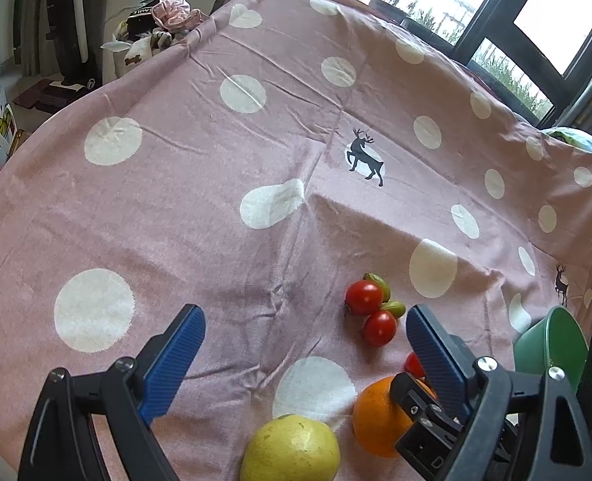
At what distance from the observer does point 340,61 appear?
406mm

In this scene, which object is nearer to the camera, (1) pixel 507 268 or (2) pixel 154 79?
(2) pixel 154 79

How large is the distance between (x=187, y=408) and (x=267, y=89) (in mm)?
384

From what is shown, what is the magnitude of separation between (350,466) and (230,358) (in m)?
0.123

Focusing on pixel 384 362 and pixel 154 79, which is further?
pixel 154 79

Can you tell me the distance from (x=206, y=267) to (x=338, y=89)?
0.361 m

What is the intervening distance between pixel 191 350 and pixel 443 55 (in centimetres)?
69.1

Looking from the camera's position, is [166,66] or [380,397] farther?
[166,66]

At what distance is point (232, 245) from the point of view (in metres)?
0.228

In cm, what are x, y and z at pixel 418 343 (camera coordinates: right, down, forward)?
(4.9, 4.2, 9.6)

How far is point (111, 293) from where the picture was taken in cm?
16.9

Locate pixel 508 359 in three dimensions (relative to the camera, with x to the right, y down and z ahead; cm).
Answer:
(23.2, 13.5, 21.1)

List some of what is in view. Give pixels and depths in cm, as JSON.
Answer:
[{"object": "yellow lemon", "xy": [290, 461], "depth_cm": 10.5}, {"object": "orange", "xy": [375, 418], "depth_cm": 14.3}, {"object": "pink cloth", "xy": [219, 165], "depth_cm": 27.6}]

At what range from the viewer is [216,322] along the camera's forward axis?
17.7cm

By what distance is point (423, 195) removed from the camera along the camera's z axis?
380mm

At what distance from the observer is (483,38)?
0.698 meters

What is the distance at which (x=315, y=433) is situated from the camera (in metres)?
0.123

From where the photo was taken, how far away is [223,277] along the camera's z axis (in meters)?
0.205
